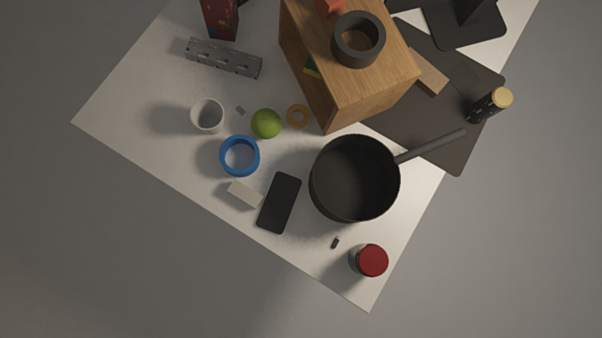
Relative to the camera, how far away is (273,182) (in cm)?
93.4

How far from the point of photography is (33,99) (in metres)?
1.616

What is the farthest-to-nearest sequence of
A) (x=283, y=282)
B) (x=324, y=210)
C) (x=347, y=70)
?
(x=283, y=282)
(x=324, y=210)
(x=347, y=70)

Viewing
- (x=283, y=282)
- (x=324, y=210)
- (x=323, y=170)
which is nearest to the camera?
(x=324, y=210)

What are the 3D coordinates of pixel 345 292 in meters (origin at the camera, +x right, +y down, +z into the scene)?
(0.104, 0.292, 0.906)

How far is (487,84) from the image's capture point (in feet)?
3.425

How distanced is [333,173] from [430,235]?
2.913 ft

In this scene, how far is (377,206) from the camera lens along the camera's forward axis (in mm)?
949

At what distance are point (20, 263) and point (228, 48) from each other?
1.246 m

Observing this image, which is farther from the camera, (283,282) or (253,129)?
(283,282)

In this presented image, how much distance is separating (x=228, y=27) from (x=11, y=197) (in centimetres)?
123.7

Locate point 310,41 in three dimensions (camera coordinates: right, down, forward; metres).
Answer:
(0.019, -0.266, 0.800)

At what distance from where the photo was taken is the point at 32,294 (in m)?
1.470

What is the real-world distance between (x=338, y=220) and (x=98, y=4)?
156.8 centimetres

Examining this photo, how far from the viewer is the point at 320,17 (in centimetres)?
81.3

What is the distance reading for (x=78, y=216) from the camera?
1541mm

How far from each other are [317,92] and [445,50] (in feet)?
1.249

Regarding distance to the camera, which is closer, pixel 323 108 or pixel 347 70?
pixel 347 70

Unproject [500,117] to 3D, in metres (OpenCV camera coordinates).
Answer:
(0.933, -0.241, 1.790)

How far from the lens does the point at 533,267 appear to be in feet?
5.455

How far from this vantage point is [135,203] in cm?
157.0

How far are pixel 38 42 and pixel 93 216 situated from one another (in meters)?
0.816
